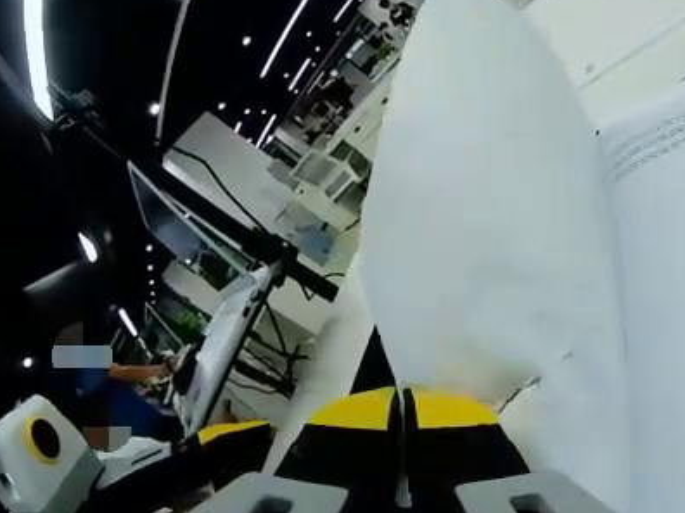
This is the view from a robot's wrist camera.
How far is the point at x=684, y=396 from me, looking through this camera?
9.3 cm.
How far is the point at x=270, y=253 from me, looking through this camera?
64.2 cm.
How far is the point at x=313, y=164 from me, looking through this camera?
327.1 cm.
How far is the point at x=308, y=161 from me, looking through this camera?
325.3 cm.
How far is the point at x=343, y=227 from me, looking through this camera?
368.5 cm.
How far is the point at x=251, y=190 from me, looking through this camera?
444.8 cm.
